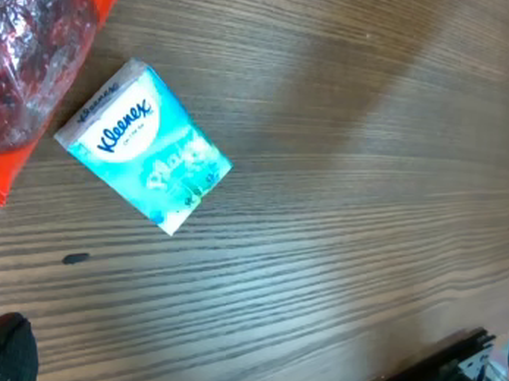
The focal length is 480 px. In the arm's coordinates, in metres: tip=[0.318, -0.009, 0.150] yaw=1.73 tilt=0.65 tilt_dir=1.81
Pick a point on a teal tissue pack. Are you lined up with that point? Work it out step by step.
Teal tissue pack: pixel (134, 138)
Going straight down, the gripper lands at: (64, 139)
Error right in the picture ~ 0.027 m
Error up in the picture ~ -0.002 m
Picture right, in the arm's axes = (cos(yaw), sin(yaw)) = (cos(1.73), sin(1.73)) = (-0.159, 0.987)
Picture up, in the arm's axes = (-sin(yaw), cos(yaw)) = (-0.987, -0.159)
Move = error right * picture right + error up * picture up = 0.027 * (-0.159, 0.987) + (-0.002) * (-0.987, -0.159) = (-0.002, 0.027) m
New position = tip + move = (0.318, -0.009) + (-0.002, 0.027) = (0.316, 0.018) m
Length of the move = sqrt((-0.002)**2 + 0.027**2) = 0.027 m
Lined up (within 0.02 m)? 0.027 >= 0.02, so no
